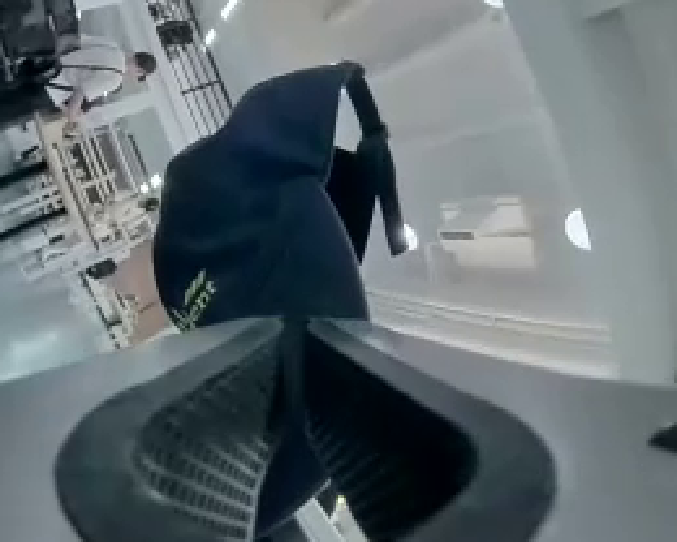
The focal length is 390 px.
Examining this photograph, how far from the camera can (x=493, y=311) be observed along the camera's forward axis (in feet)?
19.39

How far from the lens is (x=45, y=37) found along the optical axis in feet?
5.57

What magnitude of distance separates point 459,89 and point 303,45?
10.067 ft

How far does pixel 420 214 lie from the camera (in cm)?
709.6

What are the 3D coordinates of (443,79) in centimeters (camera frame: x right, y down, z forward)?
(165.4, -274.9, 532.1)

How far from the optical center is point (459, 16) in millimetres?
4625

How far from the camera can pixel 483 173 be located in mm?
5680

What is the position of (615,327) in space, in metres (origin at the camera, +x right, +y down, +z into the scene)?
(1.247, 0.327, 1.706)

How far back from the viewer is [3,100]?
1.97 m

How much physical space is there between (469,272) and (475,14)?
13.130ft

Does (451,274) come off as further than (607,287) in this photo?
Yes

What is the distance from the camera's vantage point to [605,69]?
1188 mm

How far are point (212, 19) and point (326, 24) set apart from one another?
2.21 meters

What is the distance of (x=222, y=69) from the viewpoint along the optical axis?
6.13m

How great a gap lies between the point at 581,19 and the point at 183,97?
6416mm

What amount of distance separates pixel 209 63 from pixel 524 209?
5.83 metres

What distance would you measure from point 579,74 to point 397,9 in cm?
524.8

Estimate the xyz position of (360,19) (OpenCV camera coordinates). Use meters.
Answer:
(0.477, -4.250, 5.815)

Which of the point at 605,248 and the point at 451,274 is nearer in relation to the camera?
the point at 605,248

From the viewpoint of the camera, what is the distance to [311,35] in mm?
6297
